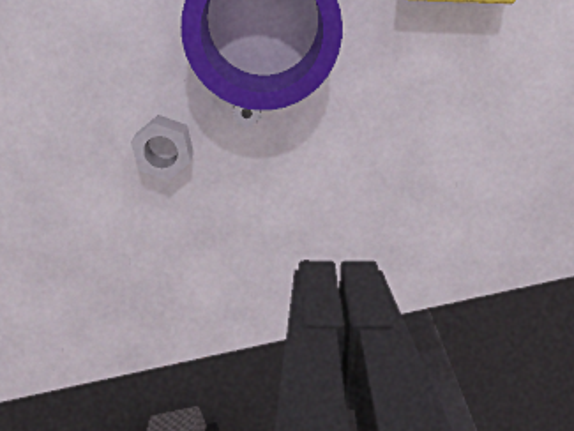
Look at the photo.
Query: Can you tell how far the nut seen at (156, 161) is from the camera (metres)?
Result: Somewhere near 0.450 metres.
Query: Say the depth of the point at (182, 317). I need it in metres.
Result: About 0.525 metres.
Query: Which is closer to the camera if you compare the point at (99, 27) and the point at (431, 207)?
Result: The point at (99, 27), it seems.
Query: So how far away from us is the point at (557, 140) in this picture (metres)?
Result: Maybe 0.461 metres.
